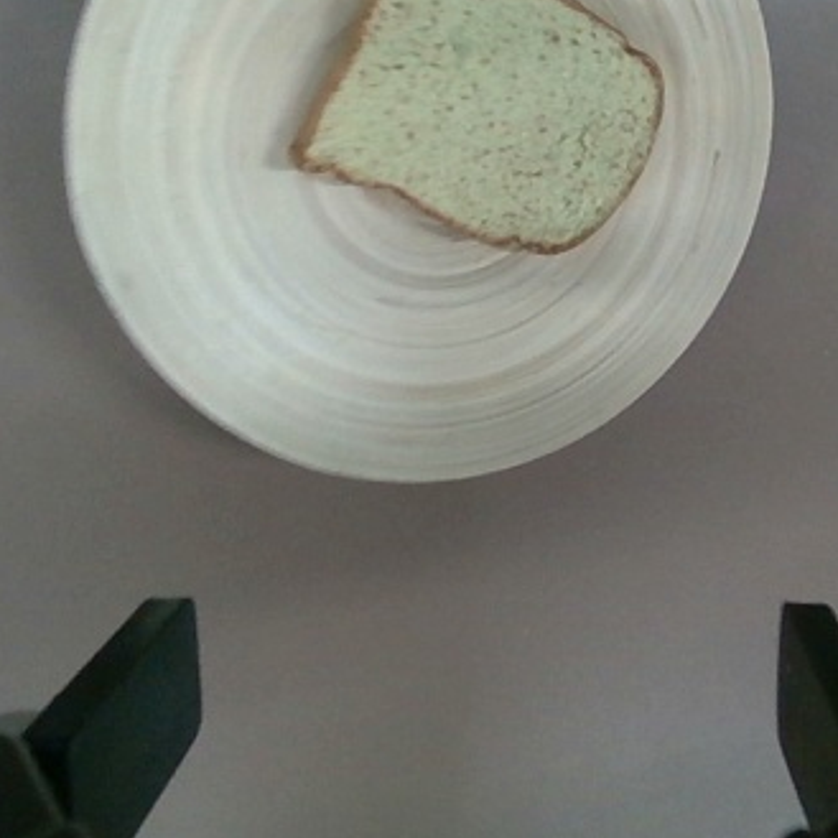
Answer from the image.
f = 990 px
You point straight at the bread at [482, 98] after moving 2 centimetres left and 12 centimetres up.
The horizontal and vertical correction to target the plate at [370, 342] is 7 centimetres left and 1 centimetre up.
